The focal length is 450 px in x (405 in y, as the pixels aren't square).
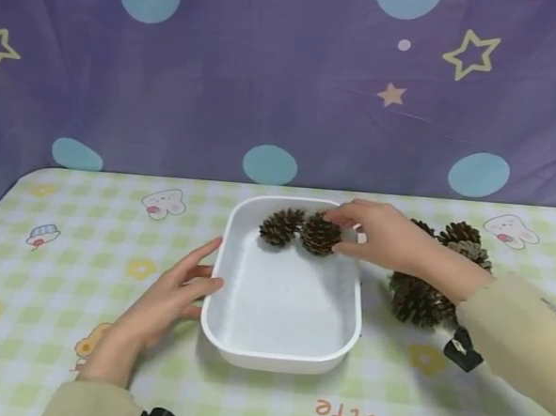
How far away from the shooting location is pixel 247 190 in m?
0.718

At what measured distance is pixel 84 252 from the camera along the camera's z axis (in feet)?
1.985

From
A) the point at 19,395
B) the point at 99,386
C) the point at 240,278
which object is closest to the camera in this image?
the point at 99,386

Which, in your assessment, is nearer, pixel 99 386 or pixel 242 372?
pixel 99 386

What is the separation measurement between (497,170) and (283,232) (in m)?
0.334

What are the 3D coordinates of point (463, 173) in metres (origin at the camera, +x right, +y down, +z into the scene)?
(0.273, -0.057, 0.660)

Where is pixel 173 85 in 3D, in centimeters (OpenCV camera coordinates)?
(-14.4, -18.9, 60.9)

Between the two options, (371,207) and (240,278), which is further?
(240,278)

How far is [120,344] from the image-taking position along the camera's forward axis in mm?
422

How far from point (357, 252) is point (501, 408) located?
221 mm

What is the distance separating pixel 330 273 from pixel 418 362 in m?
0.150

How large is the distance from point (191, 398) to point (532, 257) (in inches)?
18.45

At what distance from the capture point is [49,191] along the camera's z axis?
69.4 centimetres

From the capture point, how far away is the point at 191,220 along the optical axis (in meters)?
0.656

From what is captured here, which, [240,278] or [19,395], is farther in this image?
[240,278]

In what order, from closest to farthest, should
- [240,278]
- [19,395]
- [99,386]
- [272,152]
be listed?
1. [99,386]
2. [19,395]
3. [240,278]
4. [272,152]

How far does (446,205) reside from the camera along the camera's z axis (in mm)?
694

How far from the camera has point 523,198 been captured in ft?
2.237

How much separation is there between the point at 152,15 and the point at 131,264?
348 millimetres

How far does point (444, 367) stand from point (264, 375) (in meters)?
0.193

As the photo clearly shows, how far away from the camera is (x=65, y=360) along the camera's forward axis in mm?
492

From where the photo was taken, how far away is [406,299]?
0.501 m

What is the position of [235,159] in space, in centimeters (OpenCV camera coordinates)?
(-6.5, -8.3, 68.6)
